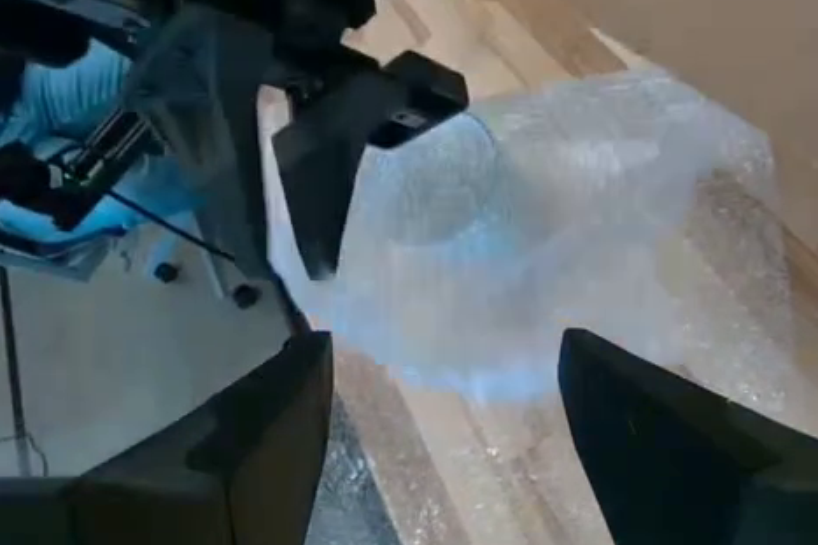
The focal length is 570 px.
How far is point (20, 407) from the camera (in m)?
2.187
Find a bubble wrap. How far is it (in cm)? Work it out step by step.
Position in the image: (540, 221)
Endpoints: (522, 398), (532, 95)
Apparent size = sqrt((532 - 522)^2 + (398 - 95)^2) = 303 px
True size: about 22.1 cm
Distance = focal length * true size / apparent size = 570 * 22.1 / 303 = 41.6 cm
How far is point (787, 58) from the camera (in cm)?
34.2
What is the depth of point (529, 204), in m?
0.408
